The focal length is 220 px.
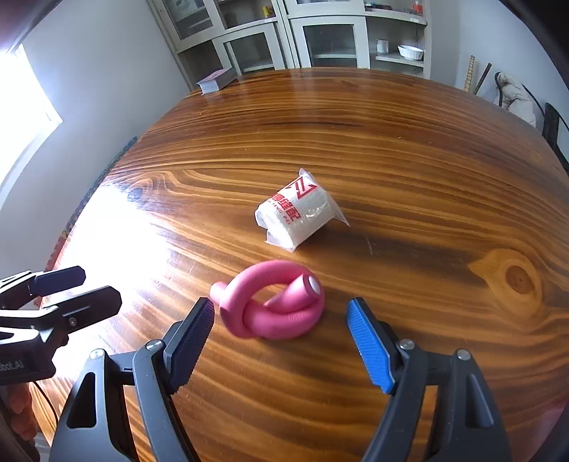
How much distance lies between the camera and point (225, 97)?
370mm

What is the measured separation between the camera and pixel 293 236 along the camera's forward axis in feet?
0.45

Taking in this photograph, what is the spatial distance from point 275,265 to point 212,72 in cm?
182.5

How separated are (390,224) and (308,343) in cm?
10.6

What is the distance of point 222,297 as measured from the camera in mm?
121

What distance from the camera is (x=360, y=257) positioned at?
0.478ft

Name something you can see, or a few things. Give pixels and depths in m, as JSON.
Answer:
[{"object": "knot", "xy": [274, 309], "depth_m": 0.119}, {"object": "wooden table", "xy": [391, 160], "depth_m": 0.186}]

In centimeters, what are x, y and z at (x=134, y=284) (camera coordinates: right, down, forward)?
(-14.1, 4.1, 17.8)

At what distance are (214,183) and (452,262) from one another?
0.23 meters

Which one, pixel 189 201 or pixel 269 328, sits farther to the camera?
pixel 189 201

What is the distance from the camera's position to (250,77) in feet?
1.38

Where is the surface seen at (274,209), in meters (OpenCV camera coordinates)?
(-0.003, -0.021, 0.136)

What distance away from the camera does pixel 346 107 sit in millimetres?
253

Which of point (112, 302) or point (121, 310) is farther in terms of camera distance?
point (121, 310)

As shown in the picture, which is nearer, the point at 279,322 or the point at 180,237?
the point at 279,322

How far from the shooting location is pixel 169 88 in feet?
3.67

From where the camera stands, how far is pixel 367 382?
0.341ft

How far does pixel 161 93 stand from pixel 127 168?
128.3 centimetres
